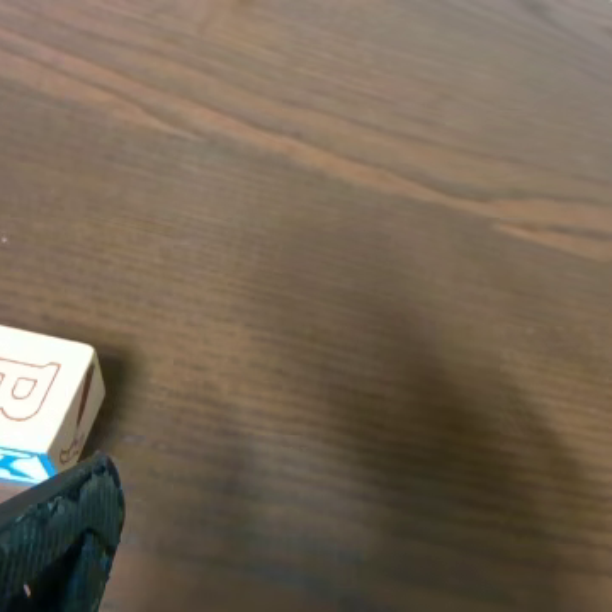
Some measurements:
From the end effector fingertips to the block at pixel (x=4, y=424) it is 9.9 cm.
